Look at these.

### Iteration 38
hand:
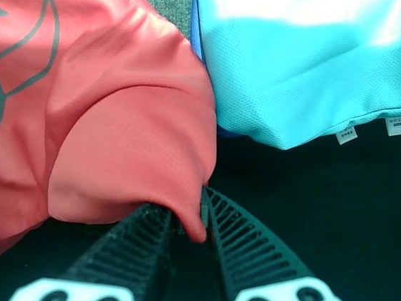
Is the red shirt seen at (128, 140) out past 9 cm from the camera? Yes
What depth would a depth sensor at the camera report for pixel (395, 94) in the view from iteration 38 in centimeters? 19.2

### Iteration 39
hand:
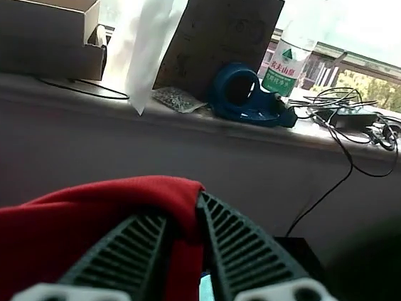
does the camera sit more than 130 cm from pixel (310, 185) No
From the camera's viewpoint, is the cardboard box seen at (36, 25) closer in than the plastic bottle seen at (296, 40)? Yes
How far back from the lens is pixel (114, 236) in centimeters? 10.2
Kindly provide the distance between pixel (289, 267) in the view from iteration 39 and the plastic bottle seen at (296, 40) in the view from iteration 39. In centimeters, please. 52.3

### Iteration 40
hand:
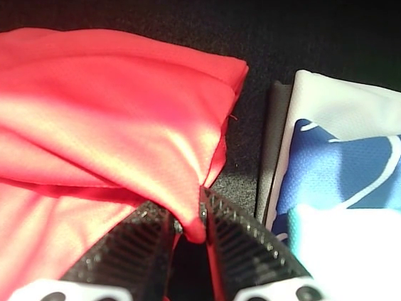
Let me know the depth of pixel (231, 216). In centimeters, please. 11.2
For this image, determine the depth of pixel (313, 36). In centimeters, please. 17.6
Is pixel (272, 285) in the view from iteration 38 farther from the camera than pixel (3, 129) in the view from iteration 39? No
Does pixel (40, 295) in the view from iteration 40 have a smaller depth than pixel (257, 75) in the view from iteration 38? Yes
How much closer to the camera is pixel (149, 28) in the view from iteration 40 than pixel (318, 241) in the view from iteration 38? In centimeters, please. 9.7
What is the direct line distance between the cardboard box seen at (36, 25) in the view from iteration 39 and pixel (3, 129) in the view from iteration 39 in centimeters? 15.7
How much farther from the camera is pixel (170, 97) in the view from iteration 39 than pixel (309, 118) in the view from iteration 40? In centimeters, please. 35.5
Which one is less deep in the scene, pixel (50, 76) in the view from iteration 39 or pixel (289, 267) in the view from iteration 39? pixel (289, 267) in the view from iteration 39
